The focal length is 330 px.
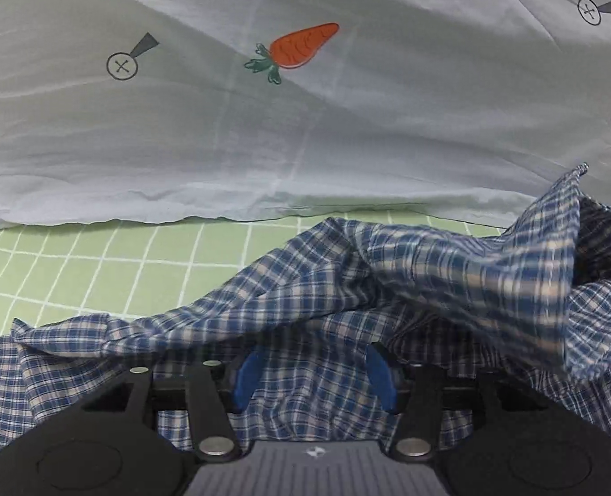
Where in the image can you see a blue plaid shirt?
(405, 285)

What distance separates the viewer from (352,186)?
27.8 cm

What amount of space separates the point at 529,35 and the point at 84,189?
413 mm

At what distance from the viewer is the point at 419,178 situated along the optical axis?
0.291 meters

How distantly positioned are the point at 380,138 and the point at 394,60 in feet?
0.235

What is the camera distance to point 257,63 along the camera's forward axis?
219mm

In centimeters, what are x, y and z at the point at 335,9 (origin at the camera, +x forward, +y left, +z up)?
(19.1, -2.0, 16.9)

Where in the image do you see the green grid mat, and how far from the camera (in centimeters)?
(92, 263), 22.1 centimeters

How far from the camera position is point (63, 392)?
0.469ft

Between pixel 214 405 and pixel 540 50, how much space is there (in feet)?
1.068

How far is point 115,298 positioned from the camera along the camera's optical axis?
0.203 meters

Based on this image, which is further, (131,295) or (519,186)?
(519,186)

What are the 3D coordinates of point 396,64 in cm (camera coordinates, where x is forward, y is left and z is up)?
(22.5, -6.9, 14.4)

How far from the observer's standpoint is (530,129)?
0.847 feet

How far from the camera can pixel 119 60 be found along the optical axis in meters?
0.200

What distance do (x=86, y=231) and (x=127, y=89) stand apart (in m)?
0.124

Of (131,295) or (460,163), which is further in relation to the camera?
(460,163)

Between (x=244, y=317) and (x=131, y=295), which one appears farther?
(x=131, y=295)

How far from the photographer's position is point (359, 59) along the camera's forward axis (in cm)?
22.2
